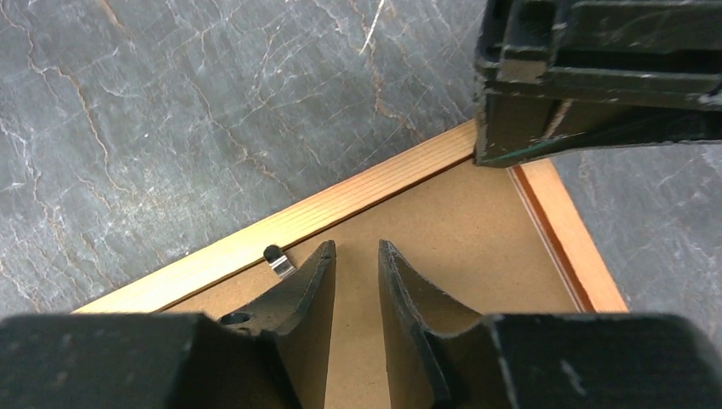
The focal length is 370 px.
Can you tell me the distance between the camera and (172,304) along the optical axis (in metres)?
0.158

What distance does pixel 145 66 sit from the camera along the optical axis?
17.3 centimetres

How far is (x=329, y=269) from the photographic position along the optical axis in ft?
0.394

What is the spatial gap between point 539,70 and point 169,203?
0.158m

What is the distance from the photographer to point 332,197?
0.525ft

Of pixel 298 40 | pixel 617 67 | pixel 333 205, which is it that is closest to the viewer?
pixel 617 67

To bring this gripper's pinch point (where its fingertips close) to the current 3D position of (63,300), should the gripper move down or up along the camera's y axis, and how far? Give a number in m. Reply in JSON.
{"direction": "down", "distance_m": 0.025}

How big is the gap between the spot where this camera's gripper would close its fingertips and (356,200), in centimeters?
2.2

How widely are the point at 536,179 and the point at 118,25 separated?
0.688ft

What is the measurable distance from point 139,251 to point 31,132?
7.3cm

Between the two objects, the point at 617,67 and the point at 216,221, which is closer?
the point at 617,67

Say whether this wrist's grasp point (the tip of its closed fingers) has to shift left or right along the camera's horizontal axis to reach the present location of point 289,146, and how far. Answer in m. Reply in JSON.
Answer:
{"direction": "left", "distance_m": 0.032}

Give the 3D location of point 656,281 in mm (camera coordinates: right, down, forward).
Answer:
(151, 39, 186)

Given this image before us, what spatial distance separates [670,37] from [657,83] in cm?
1.2

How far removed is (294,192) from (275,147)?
0.023 m

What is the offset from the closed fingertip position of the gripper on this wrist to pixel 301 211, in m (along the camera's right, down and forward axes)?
(-0.024, -0.015, 0.009)

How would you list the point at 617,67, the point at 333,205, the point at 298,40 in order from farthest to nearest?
1. the point at 298,40
2. the point at 333,205
3. the point at 617,67

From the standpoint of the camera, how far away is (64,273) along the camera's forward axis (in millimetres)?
162

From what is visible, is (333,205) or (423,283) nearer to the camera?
(423,283)

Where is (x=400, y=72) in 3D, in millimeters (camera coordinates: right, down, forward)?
(21, -67, 184)

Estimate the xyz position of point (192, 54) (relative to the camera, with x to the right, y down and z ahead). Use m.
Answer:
(-0.080, -0.073, 0.176)

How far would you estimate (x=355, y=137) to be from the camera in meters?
0.179

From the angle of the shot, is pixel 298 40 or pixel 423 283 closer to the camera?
pixel 423 283

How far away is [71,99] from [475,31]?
0.199 meters

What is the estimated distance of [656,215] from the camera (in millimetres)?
189

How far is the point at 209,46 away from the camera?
177 millimetres

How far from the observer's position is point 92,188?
6.55 inches
